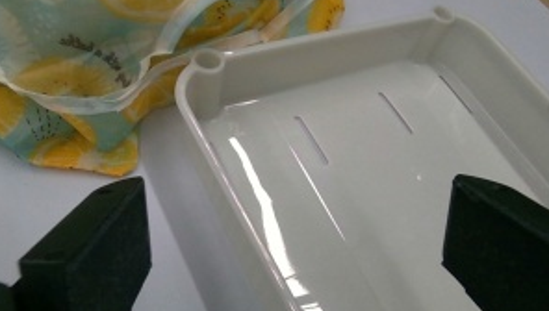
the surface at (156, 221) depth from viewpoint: 18 cm.
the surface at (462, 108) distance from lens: 27 cm.
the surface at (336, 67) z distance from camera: 25 cm.
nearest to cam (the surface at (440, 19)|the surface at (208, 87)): The surface at (208, 87).
